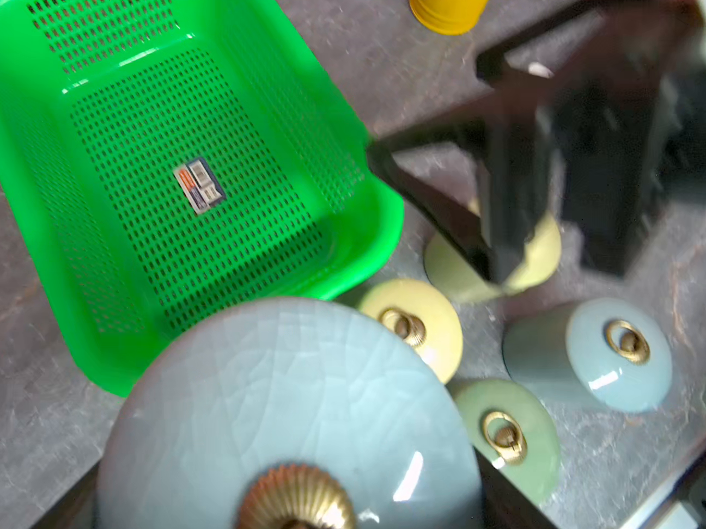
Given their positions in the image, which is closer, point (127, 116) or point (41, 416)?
point (41, 416)

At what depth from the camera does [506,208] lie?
4.81 inches

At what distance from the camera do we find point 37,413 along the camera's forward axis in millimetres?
278

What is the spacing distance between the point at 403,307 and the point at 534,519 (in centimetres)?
20.6

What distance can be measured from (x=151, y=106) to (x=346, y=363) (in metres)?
0.41

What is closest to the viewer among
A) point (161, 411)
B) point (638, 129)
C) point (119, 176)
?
point (161, 411)

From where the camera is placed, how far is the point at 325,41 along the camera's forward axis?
0.45m

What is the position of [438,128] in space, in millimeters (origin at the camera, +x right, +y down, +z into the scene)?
(27, -43, 130)

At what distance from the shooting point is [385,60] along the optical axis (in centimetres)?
45.6

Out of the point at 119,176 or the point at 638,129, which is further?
the point at 119,176

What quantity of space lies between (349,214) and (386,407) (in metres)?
0.28

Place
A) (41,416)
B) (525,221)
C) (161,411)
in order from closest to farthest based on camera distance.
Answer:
(161,411), (525,221), (41,416)

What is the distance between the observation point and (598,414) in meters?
0.39

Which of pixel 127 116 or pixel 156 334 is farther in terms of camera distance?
pixel 127 116

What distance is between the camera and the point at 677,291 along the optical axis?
0.45 meters

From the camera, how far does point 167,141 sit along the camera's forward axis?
363 mm

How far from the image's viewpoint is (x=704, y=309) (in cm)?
44.7

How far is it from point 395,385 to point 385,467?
0.044 ft

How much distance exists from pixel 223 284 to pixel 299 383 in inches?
11.62

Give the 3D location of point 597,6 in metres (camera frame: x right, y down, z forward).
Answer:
(0.101, -0.103, 0.174)

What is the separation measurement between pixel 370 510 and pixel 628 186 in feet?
0.35

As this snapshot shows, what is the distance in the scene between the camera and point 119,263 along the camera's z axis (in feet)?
1.02

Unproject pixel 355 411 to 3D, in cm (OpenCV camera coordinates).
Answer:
(0.0, 2.5, 6.8)
